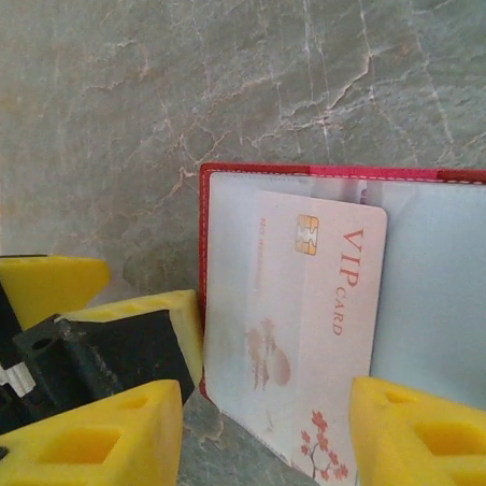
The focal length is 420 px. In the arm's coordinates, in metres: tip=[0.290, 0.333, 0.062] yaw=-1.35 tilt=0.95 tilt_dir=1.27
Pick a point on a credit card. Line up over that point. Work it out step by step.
Credit card: pixel (316, 328)
Where the gripper would land: (364, 362)
Offset right in the image: about -0.017 m
Offset up in the image: about 0.007 m
Image right, in the arm's axes = (cos(yaw), sin(yaw)) = (cos(-1.35), sin(-1.35)) = (0.219, -0.976)
Image up, in the arm's axes = (-sin(yaw), cos(yaw)) = (0.976, 0.219)
Move = offset right * image right + offset up * image up = -0.017 * (0.219, -0.976) + 0.007 * (0.976, 0.219) = (0.003, 0.018) m
Target = tip + move = (0.290, 0.333) + (0.003, 0.018) = (0.293, 0.351) m
Distance to move = sqrt(0.003^2 + 0.018^2) = 0.018 m
Lined up to begin with (within 0.02 m)? 0.018 < 0.02, so yes
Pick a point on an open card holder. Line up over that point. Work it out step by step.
Open card holder: pixel (484, 285)
Where the gripper would land: (364, 362)
Offset right in the image: about 0.031 m
Offset up in the image: about 0.025 m
Image right, in the arm's axes = (cos(yaw), sin(yaw)) = (cos(-1.35), sin(-1.35)) = (0.219, -0.976)
Image up, in the arm's axes = (-sin(yaw), cos(yaw)) = (0.976, 0.219)
Move = offset right * image right + offset up * image up = 0.031 * (0.219, -0.976) + 0.025 * (0.976, 0.219) = (0.031, -0.025) m
Target = tip + move = (0.290, 0.333) + (0.031, -0.025) = (0.321, 0.308) m
Distance to move = sqrt(0.031^2 + (-0.025)^2) = 0.040 m
Lined up to begin with (within 0.02 m)? 0.040 >= 0.02, so no
